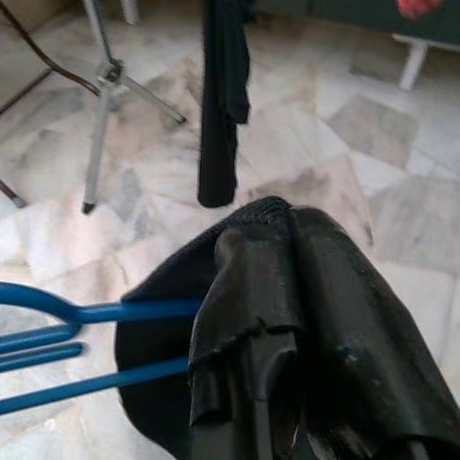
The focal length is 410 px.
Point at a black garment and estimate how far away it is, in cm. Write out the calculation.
Position in the image: (223, 101)
Edges: (200, 103), (249, 104)
Apparent size = √((249 - 200)² + (104 - 103)²) = 49 px
Real size ≈ 7.9 cm
Depth = focal length × real size / apparent size = 410 × 7.9 / 49 = 66.1 cm
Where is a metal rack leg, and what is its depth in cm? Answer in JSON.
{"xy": [101, 120], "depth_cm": 99.7}
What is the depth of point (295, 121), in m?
1.298
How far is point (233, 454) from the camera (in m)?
0.072
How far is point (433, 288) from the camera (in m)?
0.940
